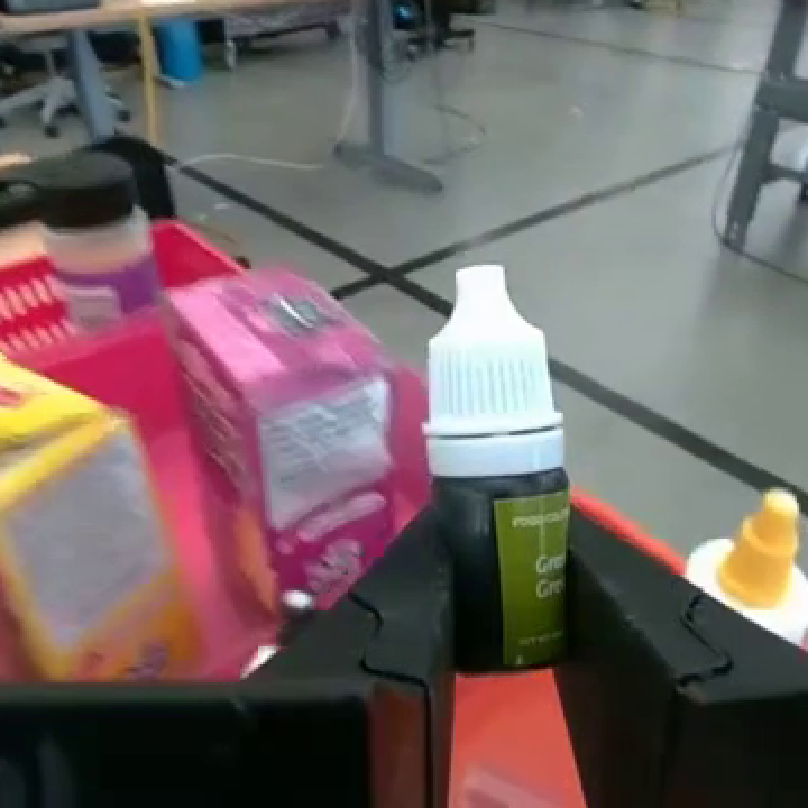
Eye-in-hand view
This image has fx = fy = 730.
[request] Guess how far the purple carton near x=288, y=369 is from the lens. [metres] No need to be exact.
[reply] roughly 0.18 metres
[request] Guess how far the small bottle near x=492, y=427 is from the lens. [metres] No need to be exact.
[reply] roughly 0.08 metres
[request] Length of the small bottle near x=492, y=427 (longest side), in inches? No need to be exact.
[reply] roughly 2 inches
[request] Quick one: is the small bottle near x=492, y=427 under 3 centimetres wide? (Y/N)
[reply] Y
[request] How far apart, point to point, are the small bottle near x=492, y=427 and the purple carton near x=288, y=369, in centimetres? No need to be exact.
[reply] roughly 10 centimetres
